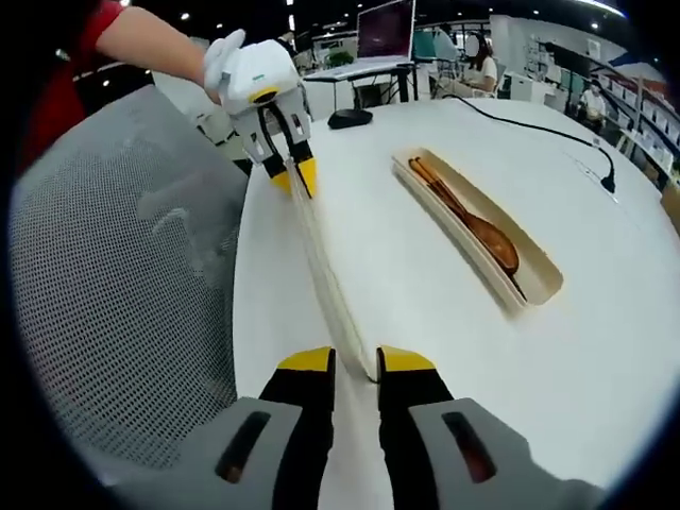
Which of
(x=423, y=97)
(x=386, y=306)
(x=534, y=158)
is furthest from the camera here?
(x=423, y=97)

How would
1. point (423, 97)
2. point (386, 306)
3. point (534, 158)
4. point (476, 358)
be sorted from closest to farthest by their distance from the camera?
point (476, 358) → point (386, 306) → point (534, 158) → point (423, 97)

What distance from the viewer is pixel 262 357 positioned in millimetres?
144

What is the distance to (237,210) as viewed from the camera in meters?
0.314

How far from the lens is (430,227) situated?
200 mm

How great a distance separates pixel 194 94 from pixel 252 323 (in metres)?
4.491

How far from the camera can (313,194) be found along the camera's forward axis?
27.0 centimetres

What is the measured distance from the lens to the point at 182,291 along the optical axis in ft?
0.555

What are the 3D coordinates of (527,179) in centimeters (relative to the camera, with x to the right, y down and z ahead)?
(24.1, -9.4, 22.9)

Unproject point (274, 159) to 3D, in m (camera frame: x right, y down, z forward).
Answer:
(-0.085, -0.096, 0.223)

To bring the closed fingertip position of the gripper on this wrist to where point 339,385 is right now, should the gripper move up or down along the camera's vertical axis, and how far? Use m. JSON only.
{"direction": "down", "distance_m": 0.033}

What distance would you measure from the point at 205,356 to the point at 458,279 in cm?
22.7

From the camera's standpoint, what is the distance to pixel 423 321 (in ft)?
0.471

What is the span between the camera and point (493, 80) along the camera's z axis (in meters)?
1.338

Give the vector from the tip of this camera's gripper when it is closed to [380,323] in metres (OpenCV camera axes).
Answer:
(0.009, -0.003, 0.022)

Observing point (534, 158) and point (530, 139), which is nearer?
point (534, 158)

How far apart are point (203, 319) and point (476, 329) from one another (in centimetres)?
23.5

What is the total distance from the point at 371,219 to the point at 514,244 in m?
0.139

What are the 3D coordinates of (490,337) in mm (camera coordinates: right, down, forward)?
(94, 61, 124)

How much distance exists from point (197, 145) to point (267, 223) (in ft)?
0.641

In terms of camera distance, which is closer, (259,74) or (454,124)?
(259,74)

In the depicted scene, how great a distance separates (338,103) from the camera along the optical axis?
176.5 cm

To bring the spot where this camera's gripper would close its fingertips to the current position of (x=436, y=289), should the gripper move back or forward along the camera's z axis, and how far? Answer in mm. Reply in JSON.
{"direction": "forward", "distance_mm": 30}

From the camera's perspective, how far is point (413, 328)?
142 mm

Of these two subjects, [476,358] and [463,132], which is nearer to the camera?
[476,358]

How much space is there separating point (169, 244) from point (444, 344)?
264mm

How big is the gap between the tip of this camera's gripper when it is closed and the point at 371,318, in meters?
0.027
